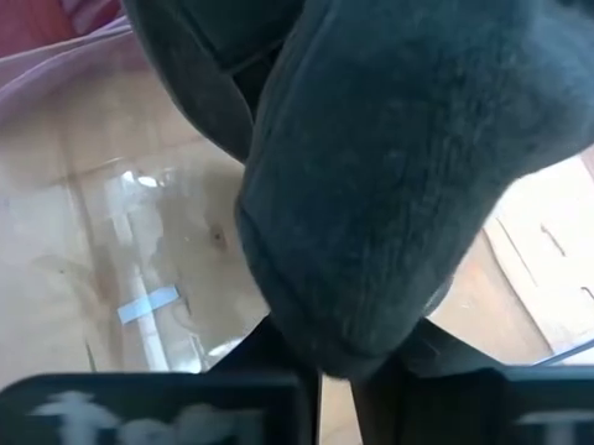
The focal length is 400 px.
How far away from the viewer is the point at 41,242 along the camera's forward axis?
233mm

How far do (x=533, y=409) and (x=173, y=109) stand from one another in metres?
0.271

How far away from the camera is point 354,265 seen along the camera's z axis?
2.75 inches

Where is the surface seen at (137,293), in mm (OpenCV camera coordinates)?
(-88, 39, 223)

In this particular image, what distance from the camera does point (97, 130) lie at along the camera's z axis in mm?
262

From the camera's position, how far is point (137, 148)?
0.843ft

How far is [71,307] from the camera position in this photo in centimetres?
22.0

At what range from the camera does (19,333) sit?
214 millimetres

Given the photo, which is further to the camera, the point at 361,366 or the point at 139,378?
the point at 361,366

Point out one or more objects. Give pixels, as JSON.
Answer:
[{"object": "dark grey knitted hat", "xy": [426, 161]}]

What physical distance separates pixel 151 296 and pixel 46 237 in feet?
0.242

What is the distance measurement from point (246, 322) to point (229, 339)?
0.013 metres

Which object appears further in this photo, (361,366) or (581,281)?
(581,281)

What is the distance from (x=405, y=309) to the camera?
0.069 m

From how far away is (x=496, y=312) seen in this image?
0.222 m

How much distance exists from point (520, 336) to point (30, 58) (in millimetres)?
352

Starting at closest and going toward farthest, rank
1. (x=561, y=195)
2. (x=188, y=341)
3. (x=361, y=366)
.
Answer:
(x=361, y=366) < (x=188, y=341) < (x=561, y=195)

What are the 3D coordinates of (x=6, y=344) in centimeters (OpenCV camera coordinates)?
(-15.4, 6.5, 21.2)
